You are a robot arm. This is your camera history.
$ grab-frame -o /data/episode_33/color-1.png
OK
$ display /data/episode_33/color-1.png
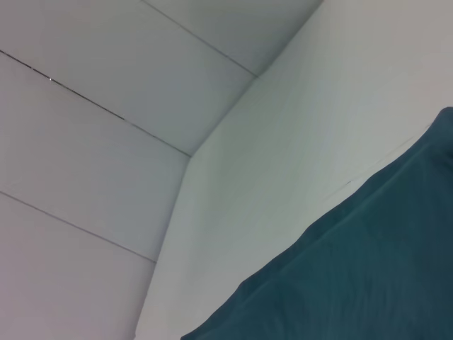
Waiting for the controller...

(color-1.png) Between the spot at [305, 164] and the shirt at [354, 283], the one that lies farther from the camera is the spot at [305, 164].
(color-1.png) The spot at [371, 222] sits 0.433 metres from the camera.
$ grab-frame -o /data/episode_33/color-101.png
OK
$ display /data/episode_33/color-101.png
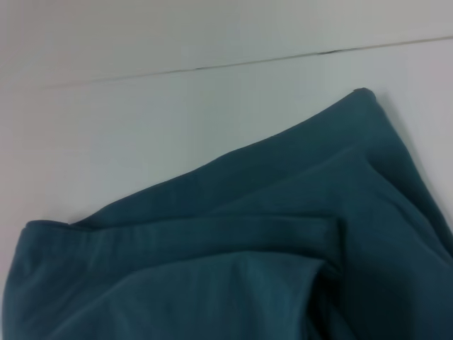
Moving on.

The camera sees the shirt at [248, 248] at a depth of 0.273 metres.
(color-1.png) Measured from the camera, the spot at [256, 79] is 1.117 metres away.
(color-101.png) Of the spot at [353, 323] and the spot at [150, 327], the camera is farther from the spot at [150, 327].
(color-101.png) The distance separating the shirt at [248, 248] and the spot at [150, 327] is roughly 0.078 metres.
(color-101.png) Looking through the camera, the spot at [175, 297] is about 0.274 metres away.
